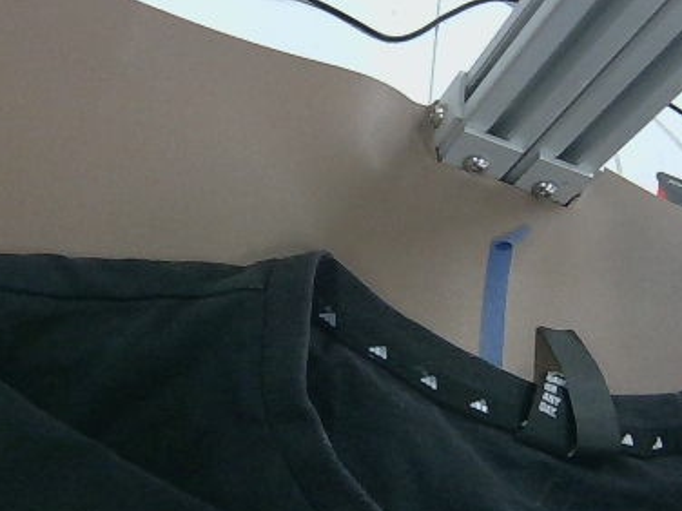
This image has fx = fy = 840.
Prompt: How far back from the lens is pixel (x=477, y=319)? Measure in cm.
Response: 31.7cm.

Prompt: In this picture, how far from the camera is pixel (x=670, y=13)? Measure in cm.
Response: 26.9cm.

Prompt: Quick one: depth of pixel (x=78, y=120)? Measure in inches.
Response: 11.7in.

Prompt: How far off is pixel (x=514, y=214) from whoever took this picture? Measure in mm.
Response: 346mm.

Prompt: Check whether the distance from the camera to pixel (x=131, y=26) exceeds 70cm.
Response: No.

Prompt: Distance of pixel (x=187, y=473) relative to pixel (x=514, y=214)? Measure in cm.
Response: 17.2cm.

